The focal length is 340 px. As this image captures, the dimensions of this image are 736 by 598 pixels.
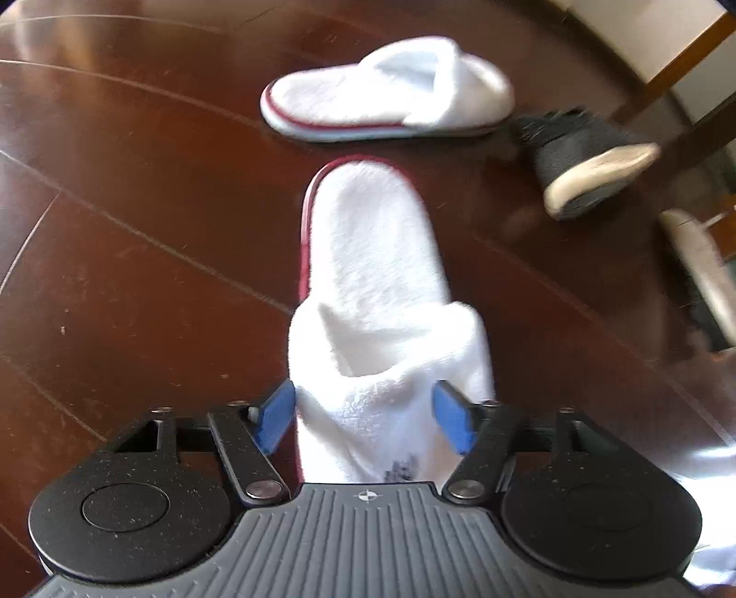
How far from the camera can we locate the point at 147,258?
0.179 m

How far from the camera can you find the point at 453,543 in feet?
0.143

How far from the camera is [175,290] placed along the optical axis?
0.591 ft

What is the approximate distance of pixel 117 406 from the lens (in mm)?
155

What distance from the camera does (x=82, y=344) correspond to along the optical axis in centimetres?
15.5

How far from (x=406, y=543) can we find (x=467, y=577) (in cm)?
1.2

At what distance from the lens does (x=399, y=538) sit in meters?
0.046

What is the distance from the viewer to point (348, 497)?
57 mm

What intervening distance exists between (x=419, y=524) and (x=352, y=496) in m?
0.014

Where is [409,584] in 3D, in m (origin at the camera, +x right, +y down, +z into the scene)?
(0.006, 0.040, 0.037)

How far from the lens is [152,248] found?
0.180 meters

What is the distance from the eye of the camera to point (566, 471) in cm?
5.6

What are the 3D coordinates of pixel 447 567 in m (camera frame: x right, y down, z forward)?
(0.012, 0.039, 0.039)

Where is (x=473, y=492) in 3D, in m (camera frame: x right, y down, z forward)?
(0.019, 0.035, 0.056)

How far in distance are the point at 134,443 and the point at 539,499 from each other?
0.318ft
